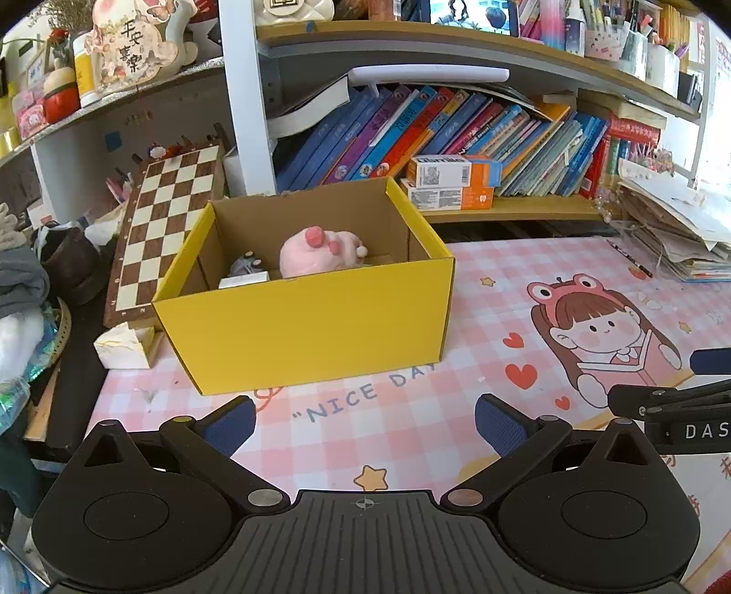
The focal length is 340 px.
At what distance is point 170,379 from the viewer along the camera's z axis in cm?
31.9

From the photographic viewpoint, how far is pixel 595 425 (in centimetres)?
25.7

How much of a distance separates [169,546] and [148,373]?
356 millimetres

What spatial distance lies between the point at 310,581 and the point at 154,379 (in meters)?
0.36

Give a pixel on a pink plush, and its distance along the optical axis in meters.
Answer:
[319, 254], 0.364 meters

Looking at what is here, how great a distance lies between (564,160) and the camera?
1.750ft

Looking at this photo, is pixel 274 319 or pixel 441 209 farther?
pixel 441 209

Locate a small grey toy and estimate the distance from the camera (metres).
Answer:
(246,264), 0.409 metres

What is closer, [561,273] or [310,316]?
[310,316]

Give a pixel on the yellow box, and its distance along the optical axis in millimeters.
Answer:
(306, 320), 266 millimeters

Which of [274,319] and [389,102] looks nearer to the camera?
[274,319]

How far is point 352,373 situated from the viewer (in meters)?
0.32

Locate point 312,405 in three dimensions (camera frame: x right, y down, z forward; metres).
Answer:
(-0.049, 0.081, 0.296)

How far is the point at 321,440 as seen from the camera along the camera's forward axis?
10.62 inches

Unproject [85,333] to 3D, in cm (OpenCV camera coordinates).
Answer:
(-35.6, 2.3, 32.2)

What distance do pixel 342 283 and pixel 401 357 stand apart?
103 mm

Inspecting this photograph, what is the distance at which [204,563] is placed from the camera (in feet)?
0.13

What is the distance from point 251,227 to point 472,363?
0.31 meters

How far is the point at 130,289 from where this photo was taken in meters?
0.35

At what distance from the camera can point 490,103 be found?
45.2cm
